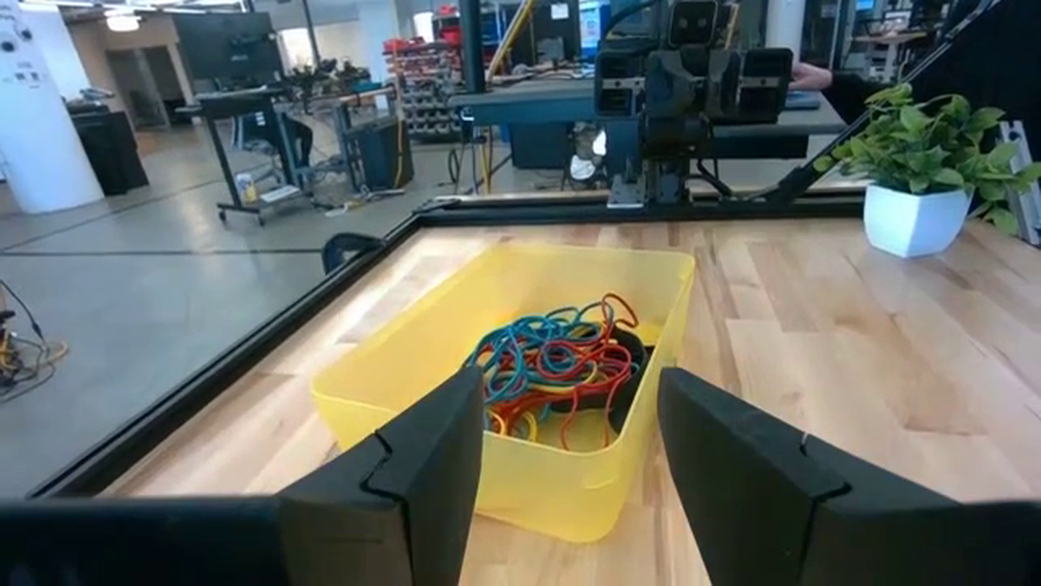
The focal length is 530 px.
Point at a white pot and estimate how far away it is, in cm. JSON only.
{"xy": [913, 222], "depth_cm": 48.6}
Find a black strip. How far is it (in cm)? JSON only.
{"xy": [100, 466], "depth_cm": 30.4}
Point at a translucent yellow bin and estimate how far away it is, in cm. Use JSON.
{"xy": [555, 490], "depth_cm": 24.0}
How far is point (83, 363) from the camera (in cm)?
201.7
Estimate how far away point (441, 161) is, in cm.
384.9
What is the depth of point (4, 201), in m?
3.646
